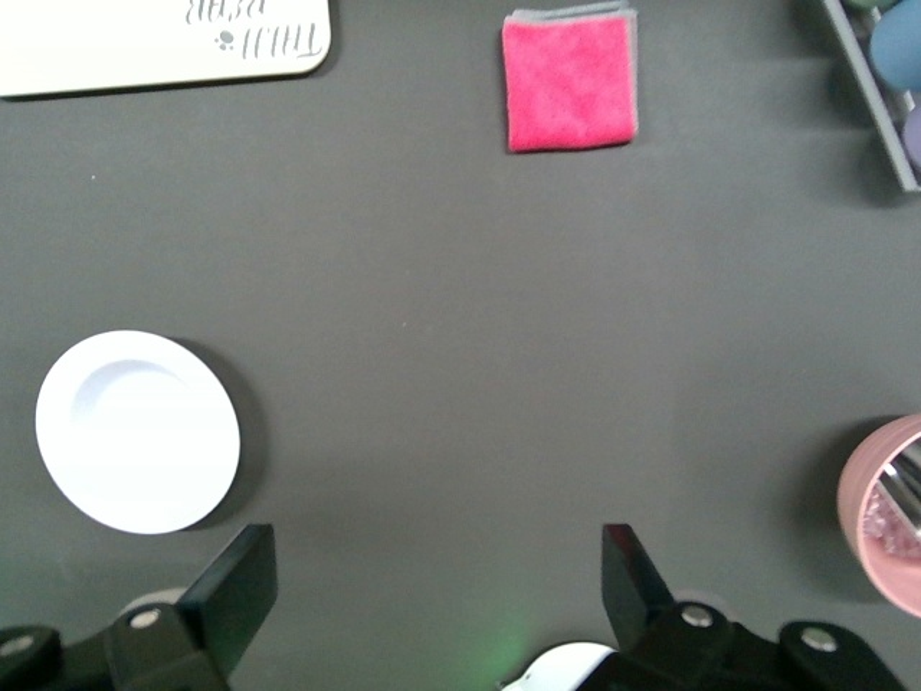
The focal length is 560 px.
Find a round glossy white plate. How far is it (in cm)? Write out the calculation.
Pixel: (135, 421)
Edges: (61, 357), (212, 507)
Size in the image = sqrt((212 - 61)^2 + (507 - 357)^2) = 213 px
Physical size ≈ 22.0 cm
Distance from the camera = focal length * physical size / size in the image = 560 * 22.0 / 213 = 57.8 cm
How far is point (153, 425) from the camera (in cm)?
60.1
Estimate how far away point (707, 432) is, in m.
0.575
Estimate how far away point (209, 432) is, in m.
0.586
